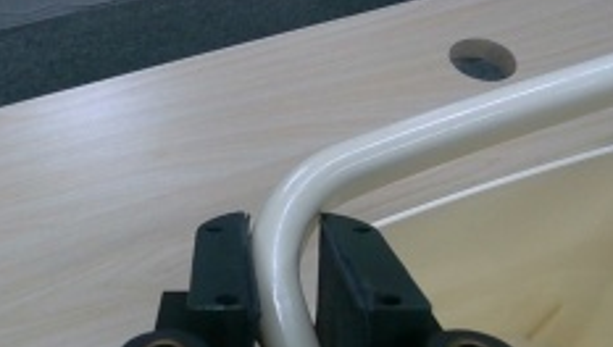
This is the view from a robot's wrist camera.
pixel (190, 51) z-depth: 144.2 centimeters
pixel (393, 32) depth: 47.2 centimeters
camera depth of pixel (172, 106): 39.8 centimeters
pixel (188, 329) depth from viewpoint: 7.5 centimeters
